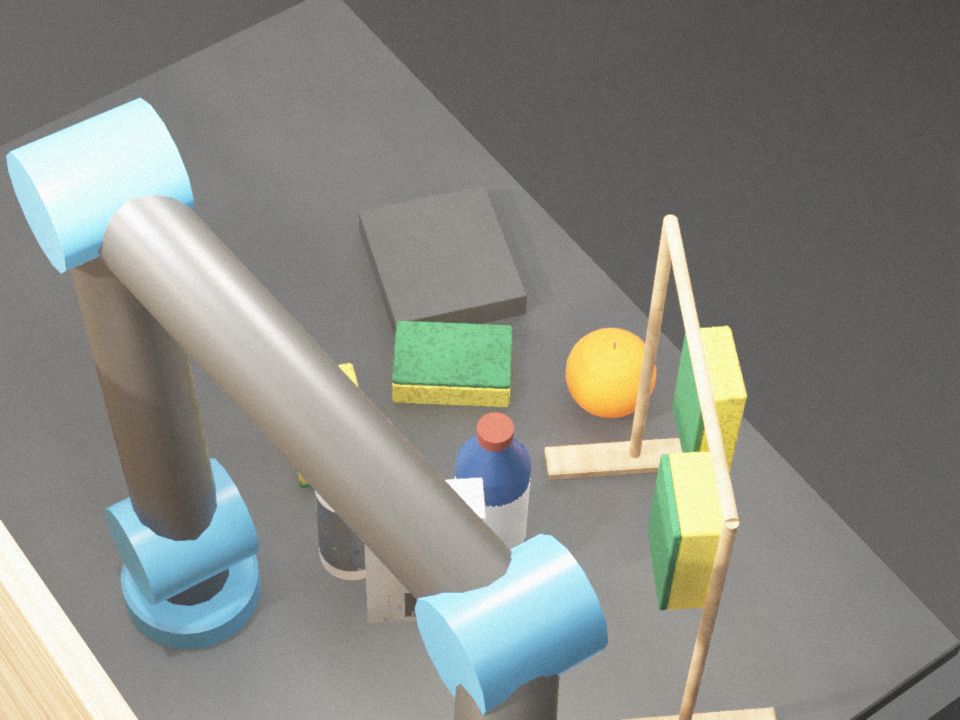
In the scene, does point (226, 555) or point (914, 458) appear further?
point (914, 458)

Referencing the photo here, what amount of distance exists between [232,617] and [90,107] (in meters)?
0.640

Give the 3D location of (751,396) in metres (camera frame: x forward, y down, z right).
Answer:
(2.848, 0.051, 0.378)

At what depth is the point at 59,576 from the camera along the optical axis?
177.9 centimetres

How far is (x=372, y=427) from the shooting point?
135.3cm

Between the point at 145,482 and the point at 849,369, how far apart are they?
150.9 centimetres

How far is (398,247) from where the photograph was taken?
6.454 ft

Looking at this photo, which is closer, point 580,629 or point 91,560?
point 580,629

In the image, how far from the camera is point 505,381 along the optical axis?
6.136ft

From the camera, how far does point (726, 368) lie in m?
1.529

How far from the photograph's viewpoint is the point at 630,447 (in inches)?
72.58

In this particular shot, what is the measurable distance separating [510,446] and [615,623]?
0.653 feet

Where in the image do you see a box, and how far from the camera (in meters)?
(442, 260), 1.959 meters

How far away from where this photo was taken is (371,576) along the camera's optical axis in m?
1.694

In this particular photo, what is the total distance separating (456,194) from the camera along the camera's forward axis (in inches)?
79.08

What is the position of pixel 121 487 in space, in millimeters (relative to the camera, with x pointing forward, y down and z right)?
(1835, 114, -321)

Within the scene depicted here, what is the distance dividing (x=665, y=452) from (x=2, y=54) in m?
1.720

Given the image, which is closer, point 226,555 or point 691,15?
point 226,555
